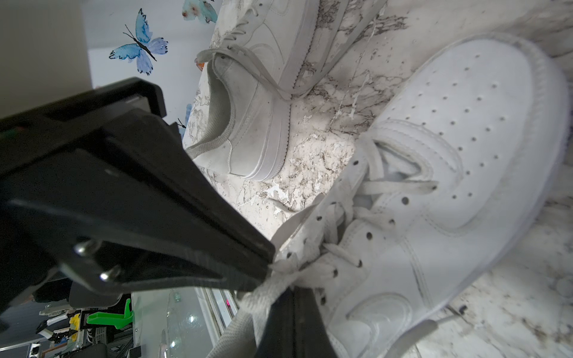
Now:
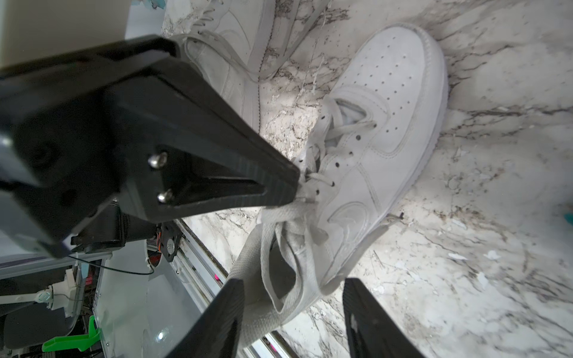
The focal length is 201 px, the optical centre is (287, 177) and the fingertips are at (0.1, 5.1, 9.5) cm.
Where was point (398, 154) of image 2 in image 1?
[469, 233]
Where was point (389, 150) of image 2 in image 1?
[456, 225]
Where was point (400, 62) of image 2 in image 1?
[486, 93]
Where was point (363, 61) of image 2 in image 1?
[423, 88]
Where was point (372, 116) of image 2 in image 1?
[431, 174]
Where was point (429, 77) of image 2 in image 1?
[538, 119]
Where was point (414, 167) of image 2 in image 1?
[494, 253]
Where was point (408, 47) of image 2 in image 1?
[502, 72]
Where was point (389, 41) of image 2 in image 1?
[469, 61]
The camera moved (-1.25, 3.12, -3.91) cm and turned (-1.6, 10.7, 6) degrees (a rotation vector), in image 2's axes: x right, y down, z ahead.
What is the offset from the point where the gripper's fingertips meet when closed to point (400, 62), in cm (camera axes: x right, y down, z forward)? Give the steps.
Same point in image 1: (486, 93)
Lens distortion: small, but non-square pixels can throw off triangulation
Depth: about 15.2 cm
Right of the camera: about 8.6 cm
Down from the camera: about -8.2 cm
From the fingertips = (right, down, depth) - fingertips = (8.6, -8.2, 15.2) - (0.1, 5.1, 9.5) = (8.5, -13.3, 5.7) cm
Between the fingers? no
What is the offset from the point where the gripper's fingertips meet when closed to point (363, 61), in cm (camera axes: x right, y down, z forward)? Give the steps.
Same point in image 1: (423, 88)
Lens distortion: small, but non-square pixels can throw off triangulation
Depth: about 16.3 cm
Right of the camera: about 6.2 cm
Down from the camera: about -8.8 cm
From the fingertips = (right, down, depth) - fingertips = (6.2, -8.8, 16.3) - (0.1, 5.1, 9.5) = (6.1, -13.9, 6.8) cm
Between the fingers? no
